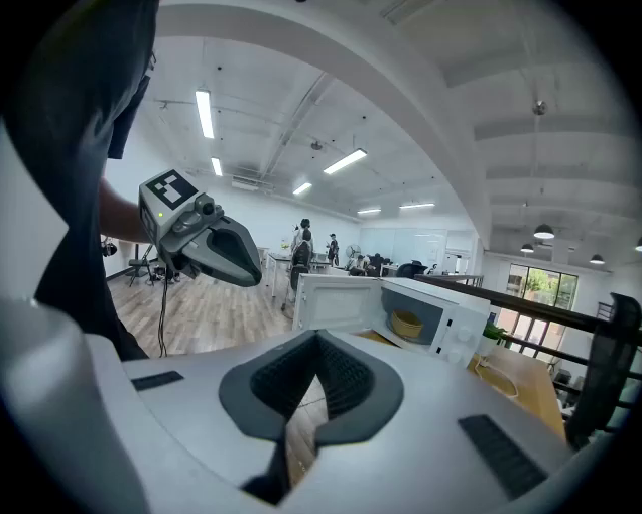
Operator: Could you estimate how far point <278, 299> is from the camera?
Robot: 302.8cm
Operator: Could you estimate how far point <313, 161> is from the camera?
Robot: 403.4cm
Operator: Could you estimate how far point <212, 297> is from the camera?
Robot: 243.5cm
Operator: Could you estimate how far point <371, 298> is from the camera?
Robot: 66.5cm
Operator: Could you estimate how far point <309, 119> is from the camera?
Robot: 245.8cm
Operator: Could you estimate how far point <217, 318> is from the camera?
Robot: 184.1cm
